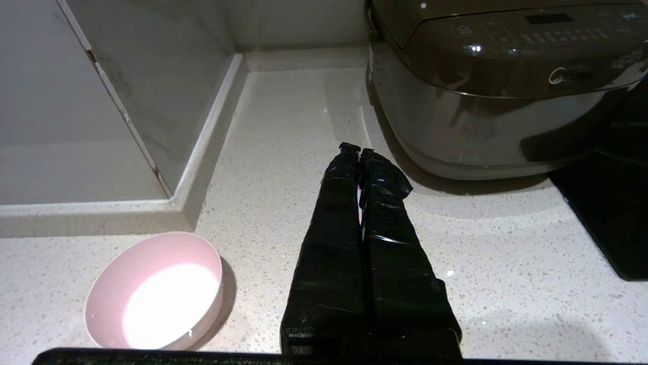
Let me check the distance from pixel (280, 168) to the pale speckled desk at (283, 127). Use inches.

about 3.5 in

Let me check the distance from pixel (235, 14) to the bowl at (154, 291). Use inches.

about 18.8 in

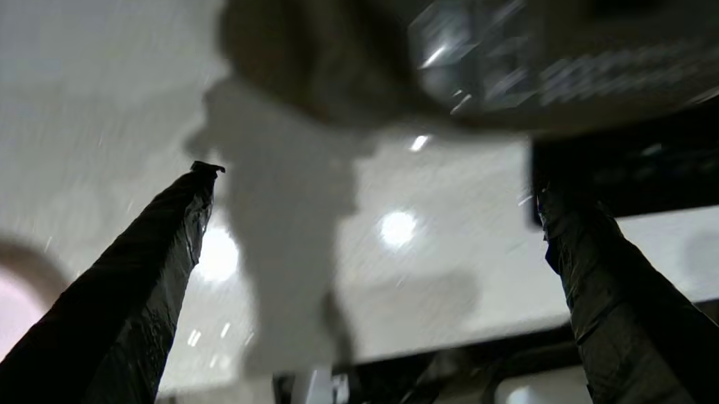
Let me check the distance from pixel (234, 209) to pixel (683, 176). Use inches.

about 16.1 in

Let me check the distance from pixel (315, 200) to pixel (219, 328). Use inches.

about 5.0 in

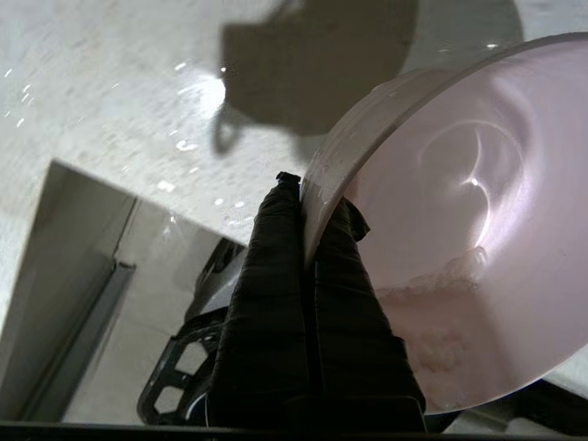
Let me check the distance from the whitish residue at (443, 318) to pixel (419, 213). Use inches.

about 1.9 in

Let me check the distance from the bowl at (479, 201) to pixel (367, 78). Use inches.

about 4.3 in

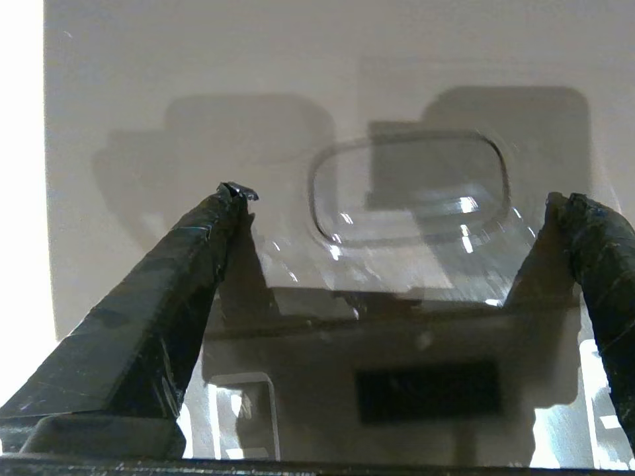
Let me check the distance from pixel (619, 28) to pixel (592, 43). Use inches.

about 0.4 in

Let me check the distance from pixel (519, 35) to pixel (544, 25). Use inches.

about 0.4 in

